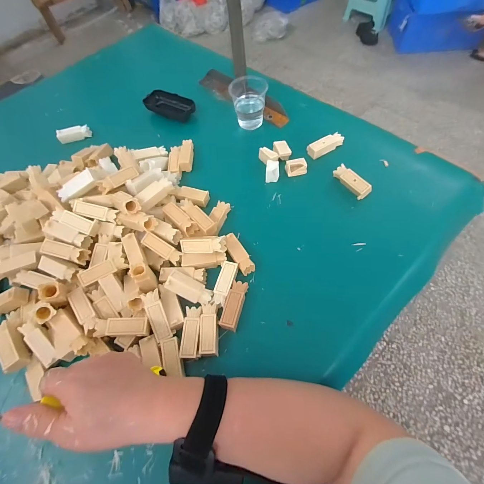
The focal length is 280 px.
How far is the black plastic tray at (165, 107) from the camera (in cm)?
58.4
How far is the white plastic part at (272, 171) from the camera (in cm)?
46.4
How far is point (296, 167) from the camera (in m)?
0.463
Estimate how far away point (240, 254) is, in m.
0.387
